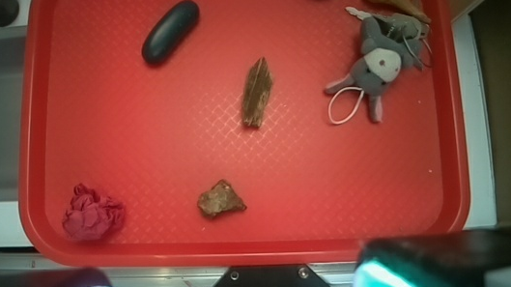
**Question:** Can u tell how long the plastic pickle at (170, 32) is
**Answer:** Approx. 7.3 centimeters

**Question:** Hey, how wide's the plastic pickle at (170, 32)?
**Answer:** Approx. 2.6 centimeters

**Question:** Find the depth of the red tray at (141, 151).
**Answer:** Approx. 29.5 centimeters

